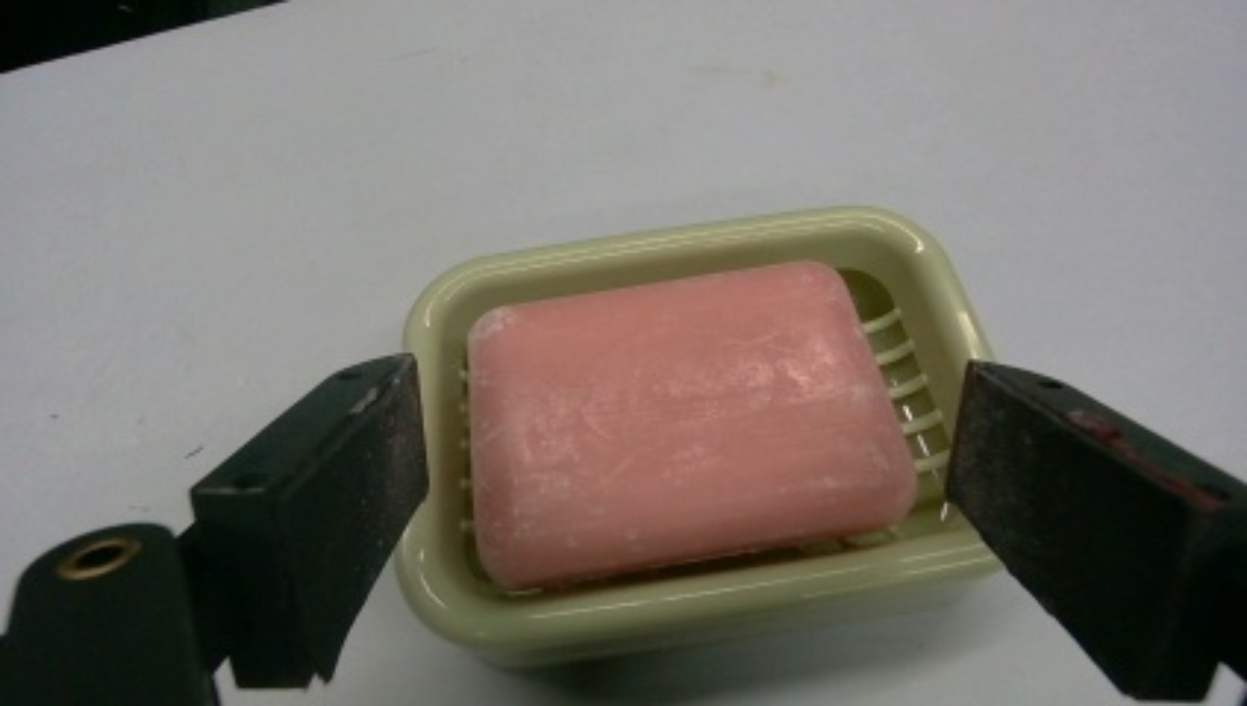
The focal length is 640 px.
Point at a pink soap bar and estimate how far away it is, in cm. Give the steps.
Pixel: (683, 422)
Opposite edges: (472, 455), (893, 388)
Apparent size = √((893 − 472)² + (455 − 388)²) = 426 px
True size ≈ 7.6 cm
Distance from the camera = focal length × true size / apparent size = 640 × 7.6 / 426 = 11.4 cm
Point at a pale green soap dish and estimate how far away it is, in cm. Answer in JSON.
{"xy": [648, 625], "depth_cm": 11.0}
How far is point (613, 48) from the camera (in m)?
0.231
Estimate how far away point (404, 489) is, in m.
0.087
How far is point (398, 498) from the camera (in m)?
0.085
